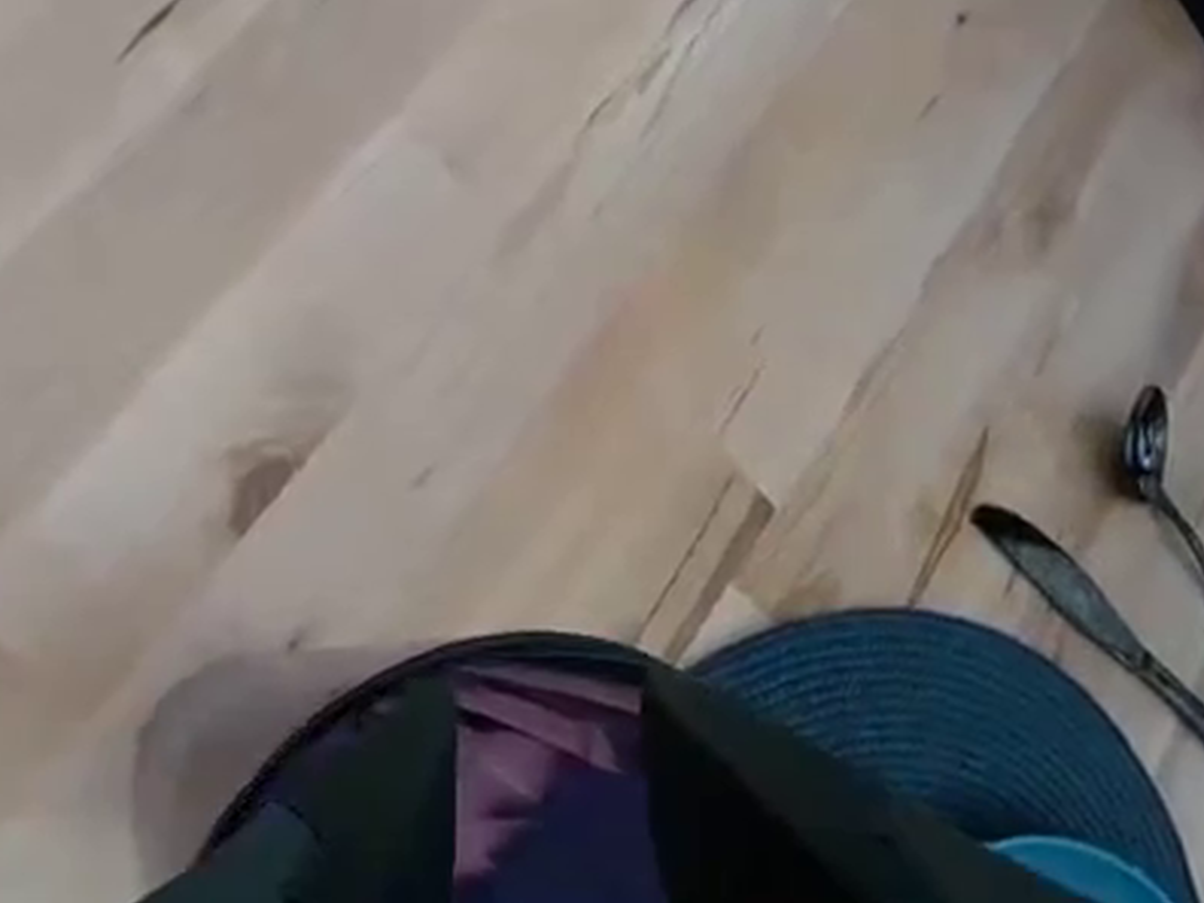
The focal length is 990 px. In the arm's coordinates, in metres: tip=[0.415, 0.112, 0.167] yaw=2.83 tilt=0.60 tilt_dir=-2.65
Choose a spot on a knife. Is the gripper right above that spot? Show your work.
Knife: at (1038, 557)
Where the gripper would land: (230, 669)
Offset right in the picture ≈ 0.313 m
Offset up in the picture ≈ 0.037 m
Picture right, in the arm's axes = (cos(yaw), sin(yaw)) = (cos(2.83), sin(2.83)) = (-0.952, 0.307)
Picture up, in the arm's axes = (-sin(yaw), cos(yaw)) = (-0.307, -0.952)
Move = offset right · picture right + offset up · picture up = 0.313 · (-0.952, 0.307) + 0.037 · (-0.307, -0.952) = (-0.309, 0.061) m
Target = tip + move = (0.415, 0.112) + (-0.309, 0.061) = (0.106, 0.173) m
Distance to move = √((-0.309)² + 0.061²) = 0.315 m
Lined up (within 0.02 m)? 0.315 ≥ 0.02, so no
